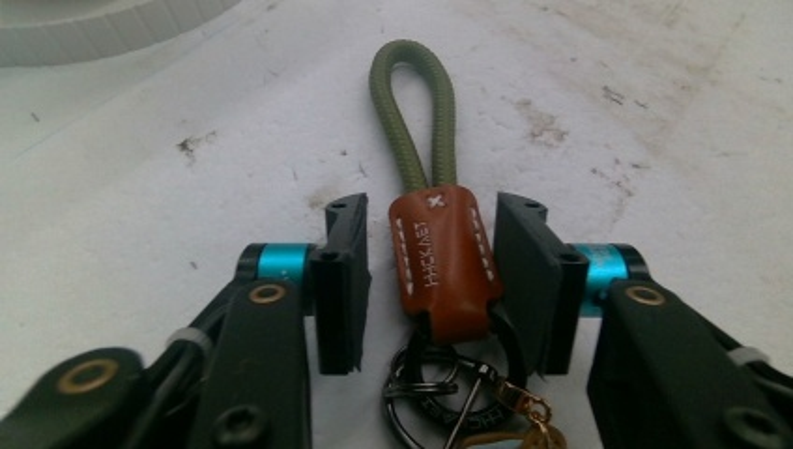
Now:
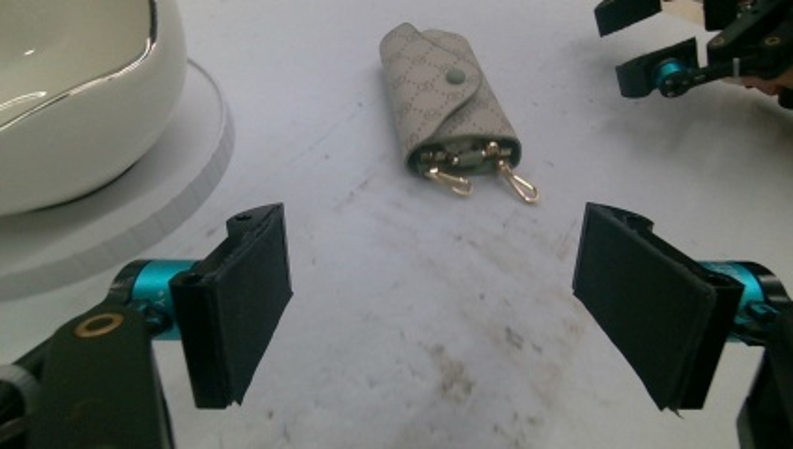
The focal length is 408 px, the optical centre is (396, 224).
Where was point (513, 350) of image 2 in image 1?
[612, 106]
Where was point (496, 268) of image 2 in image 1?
[590, 35]
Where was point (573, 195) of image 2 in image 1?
out of view
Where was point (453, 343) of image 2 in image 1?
[542, 98]
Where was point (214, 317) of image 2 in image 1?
on the gripper
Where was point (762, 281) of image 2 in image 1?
on the gripper
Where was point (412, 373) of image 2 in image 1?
[496, 122]
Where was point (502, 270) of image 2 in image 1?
[596, 36]
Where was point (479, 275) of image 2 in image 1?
[570, 41]
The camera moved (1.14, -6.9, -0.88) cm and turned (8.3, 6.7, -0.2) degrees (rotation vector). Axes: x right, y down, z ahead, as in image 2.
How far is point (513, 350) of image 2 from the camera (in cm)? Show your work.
Match in image 1: (612, 106)
Lens distortion: small
Corrected for the turn = (612, 106) rotated by (-8.3, -6.7, 0.2) degrees = (549, 173)
Parallax in y = 173 − 350 = -177 px
Pixels from centre = 173 − 224 = -51 px
Depth = (focal length × move down − pixels from centre × move ahead) ÷ parallax = (408 × (-6.9) − (-51) × (-0.88)) ÷ (-177) = (-2815.2 − 44.88) ÷ (-177) = -2860.08 ÷ (-177) = 16.2 cm
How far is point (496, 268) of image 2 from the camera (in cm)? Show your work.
Match in image 1: (590, 35)
Lens distortion: small
Corrected for the turn = (590, 35) rotated by (-8.3, -6.7, 0.2) degrees = (527, 110)
Parallax in y = 110 − 268 = -158 px
Pixels from centre = 110 − 224 = -114 px
Depth = (focal length × move down − pixels from centre × move ahead) ÷ parallax = (408 × (-6.9) − (-114) × (-0.88)) ÷ (-158) = (-2815.2 − 100.32) ÷ (-158) = -2915.52 ÷ (-158) = 18.5 cm
